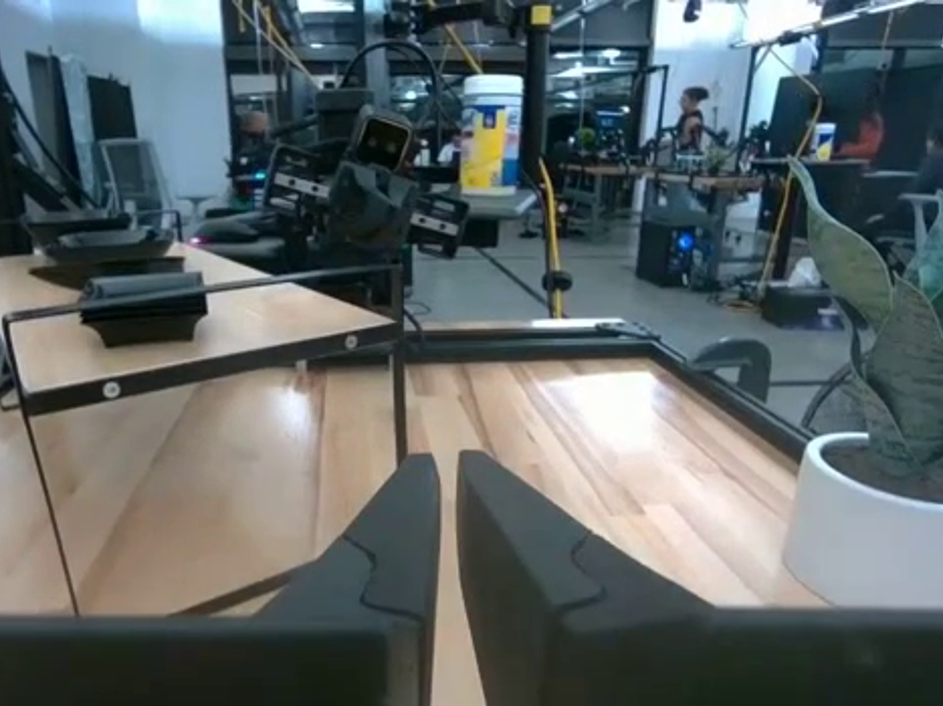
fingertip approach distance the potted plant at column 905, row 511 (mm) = 189
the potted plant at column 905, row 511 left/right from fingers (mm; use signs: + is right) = 254
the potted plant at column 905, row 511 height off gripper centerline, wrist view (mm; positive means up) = -128
